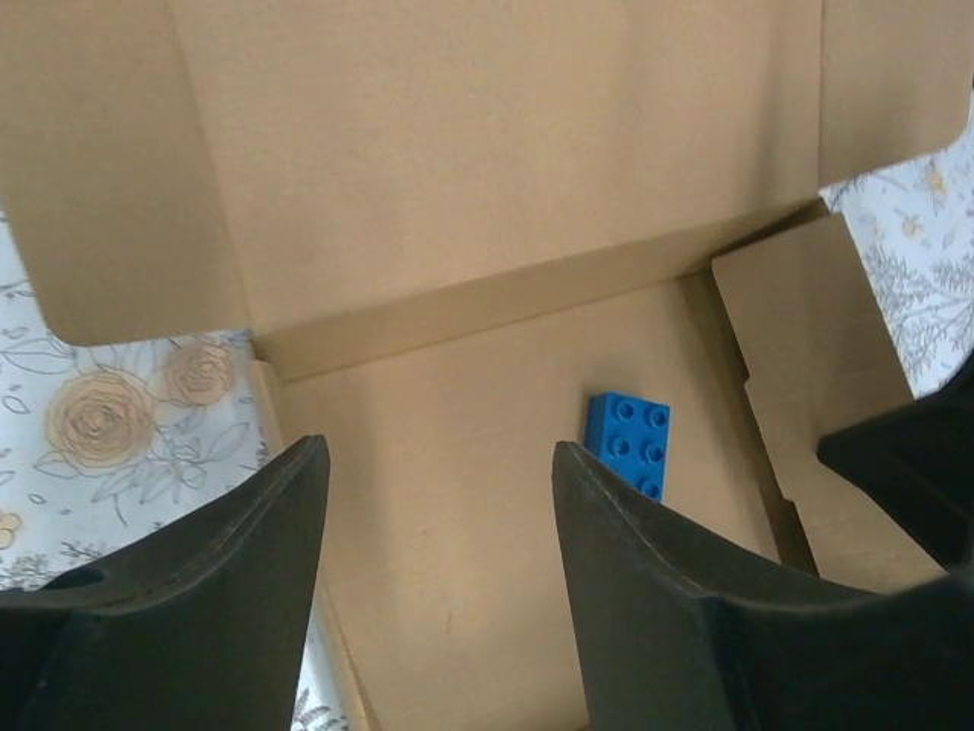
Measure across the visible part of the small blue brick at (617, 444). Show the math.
Actual size: about 3.6 cm
Endpoints: (583, 441), (665, 449)
Size in pixels = sqrt((665 - 583)^2 + (449 - 441)^2) = 82 px
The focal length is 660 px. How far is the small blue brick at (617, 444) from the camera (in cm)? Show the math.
Distance = focal length * actual size / size in pixels = 660 * 3.6 / 82 = 29.0 cm
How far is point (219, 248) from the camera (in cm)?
20.4
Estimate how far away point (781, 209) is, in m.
0.284
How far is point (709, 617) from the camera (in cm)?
6.1
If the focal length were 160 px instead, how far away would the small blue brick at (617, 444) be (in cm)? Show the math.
Distance = focal length * actual size / size in pixels = 160 * 3.6 / 82 = 7.0 cm
